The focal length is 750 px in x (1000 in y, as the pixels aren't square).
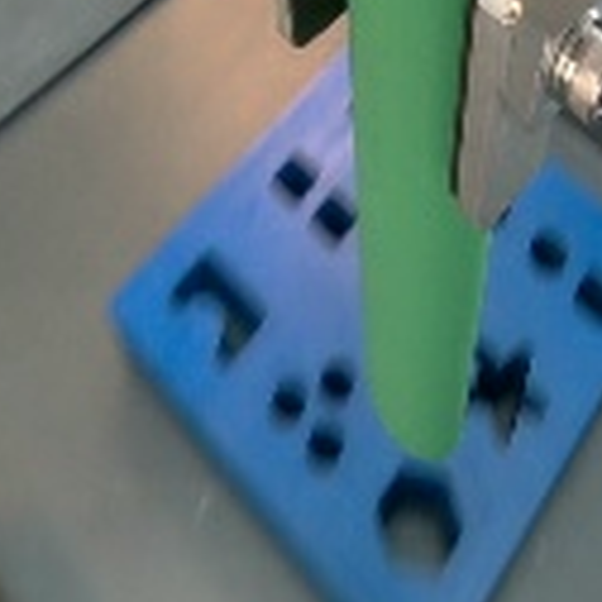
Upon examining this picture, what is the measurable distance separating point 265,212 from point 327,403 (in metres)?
0.099

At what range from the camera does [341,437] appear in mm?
386

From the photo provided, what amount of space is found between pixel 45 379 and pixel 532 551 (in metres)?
0.294

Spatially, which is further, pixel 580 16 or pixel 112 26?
pixel 112 26

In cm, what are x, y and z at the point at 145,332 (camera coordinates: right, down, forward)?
(-8.3, 1.2, 41.6)

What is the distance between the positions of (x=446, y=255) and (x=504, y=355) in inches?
9.58

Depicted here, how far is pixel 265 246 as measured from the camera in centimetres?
43.2

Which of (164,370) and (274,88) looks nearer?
(164,370)

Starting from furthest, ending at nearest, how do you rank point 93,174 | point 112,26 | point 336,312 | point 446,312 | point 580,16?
1. point 112,26
2. point 93,174
3. point 336,312
4. point 446,312
5. point 580,16

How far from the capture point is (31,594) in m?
0.418

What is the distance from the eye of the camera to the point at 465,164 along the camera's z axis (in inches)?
5.03

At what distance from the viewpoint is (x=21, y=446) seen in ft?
1.477

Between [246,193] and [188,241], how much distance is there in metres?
0.040

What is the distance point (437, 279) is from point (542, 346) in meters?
0.245

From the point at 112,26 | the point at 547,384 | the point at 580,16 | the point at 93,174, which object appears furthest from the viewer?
the point at 112,26

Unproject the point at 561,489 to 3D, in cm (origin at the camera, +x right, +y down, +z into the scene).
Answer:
(14.7, 8.0, 41.6)

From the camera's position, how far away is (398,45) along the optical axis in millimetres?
127

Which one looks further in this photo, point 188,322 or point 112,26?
point 112,26

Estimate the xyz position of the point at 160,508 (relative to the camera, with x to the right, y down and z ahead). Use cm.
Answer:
(-7.7, 8.6, 43.1)

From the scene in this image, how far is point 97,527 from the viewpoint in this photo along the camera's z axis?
429 millimetres

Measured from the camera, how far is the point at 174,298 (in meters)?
0.428

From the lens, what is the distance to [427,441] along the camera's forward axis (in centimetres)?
23.5

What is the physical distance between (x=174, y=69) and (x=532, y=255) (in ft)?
0.923
